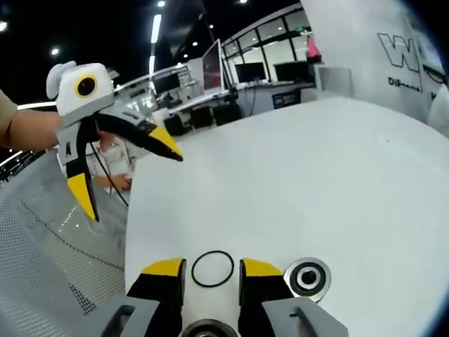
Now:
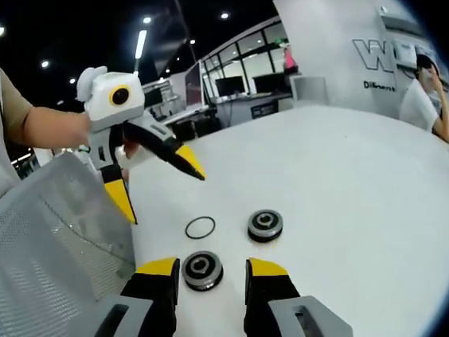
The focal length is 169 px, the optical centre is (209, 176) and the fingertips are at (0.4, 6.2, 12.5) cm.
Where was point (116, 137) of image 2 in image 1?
[89, 130]
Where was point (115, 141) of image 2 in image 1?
[90, 135]
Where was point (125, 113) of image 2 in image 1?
[93, 104]
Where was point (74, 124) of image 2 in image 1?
[50, 122]
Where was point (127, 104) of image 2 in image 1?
[94, 94]
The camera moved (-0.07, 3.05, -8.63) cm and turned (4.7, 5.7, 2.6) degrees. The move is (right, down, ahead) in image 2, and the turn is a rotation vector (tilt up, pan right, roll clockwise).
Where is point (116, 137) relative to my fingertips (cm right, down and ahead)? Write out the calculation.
Same point in image 1: (89, 130)
Lens distortion: too large to triangulate
Estimated depth ≈ 20.8 cm
Right of the camera ≈ -13.1 cm
Down from the camera ≈ -5.5 cm
From the fingertips = (right, down, depth) - fingertips = (-13.1, -5.5, 20.8) - (0.4, 6.2, 12.5) = (-13.5, -11.7, 8.3) cm
Between the fingers? no
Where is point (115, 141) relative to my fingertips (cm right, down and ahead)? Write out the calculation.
Same point in image 1: (90, 135)
Lens distortion: too large to triangulate
Estimated depth ≈ 21.1 cm
Right of the camera ≈ -13.4 cm
Down from the camera ≈ -5.0 cm
From the fingertips = (right, down, depth) - fingertips = (-13.4, -5.0, 21.1) - (0.4, 6.2, 12.5) = (-13.8, -11.2, 8.6) cm
Between the fingers? no
